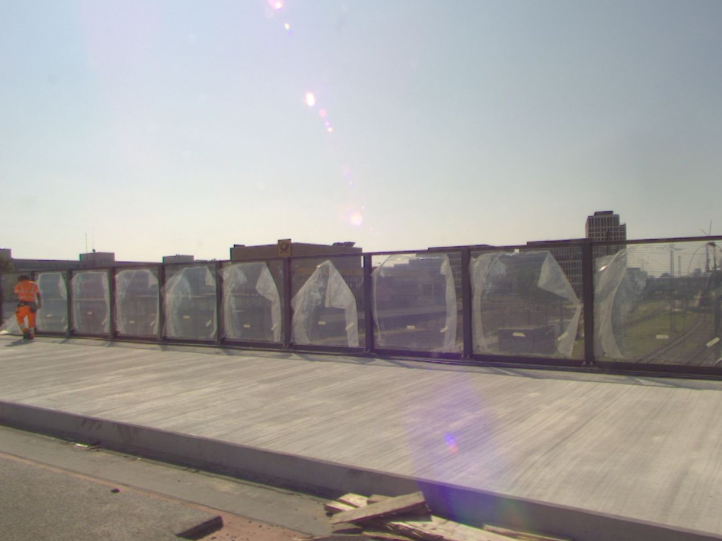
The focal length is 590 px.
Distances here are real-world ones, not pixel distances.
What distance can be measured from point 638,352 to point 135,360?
28.3 feet

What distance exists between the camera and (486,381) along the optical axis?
7.88 meters

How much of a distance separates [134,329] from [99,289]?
341cm

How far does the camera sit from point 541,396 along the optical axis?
6.85m

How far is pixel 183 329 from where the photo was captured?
14.2m

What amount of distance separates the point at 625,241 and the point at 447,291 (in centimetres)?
294

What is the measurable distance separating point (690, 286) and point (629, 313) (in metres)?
0.88

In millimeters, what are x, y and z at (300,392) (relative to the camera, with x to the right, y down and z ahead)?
(-754, 1485, 7508)

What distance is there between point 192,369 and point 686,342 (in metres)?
7.44

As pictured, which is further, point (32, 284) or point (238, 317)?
point (32, 284)

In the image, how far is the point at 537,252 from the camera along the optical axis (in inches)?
362

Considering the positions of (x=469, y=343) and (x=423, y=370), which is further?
(x=469, y=343)

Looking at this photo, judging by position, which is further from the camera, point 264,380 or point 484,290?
point 484,290

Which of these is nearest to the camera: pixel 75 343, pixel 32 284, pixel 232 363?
pixel 232 363

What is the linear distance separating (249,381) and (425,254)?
12.1ft

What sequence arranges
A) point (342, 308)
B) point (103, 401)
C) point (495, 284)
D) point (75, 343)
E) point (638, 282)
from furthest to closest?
point (75, 343), point (342, 308), point (495, 284), point (638, 282), point (103, 401)

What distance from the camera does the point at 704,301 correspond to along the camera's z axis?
781 cm

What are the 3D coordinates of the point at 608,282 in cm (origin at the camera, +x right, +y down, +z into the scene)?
(364, 18, 851)

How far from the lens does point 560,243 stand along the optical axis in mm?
9034

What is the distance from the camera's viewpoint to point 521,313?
9276 mm

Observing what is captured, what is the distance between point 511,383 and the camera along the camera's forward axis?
302 inches

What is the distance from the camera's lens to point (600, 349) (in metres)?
8.47

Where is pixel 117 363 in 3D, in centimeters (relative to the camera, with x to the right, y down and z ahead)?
(-438, 162, 1092)
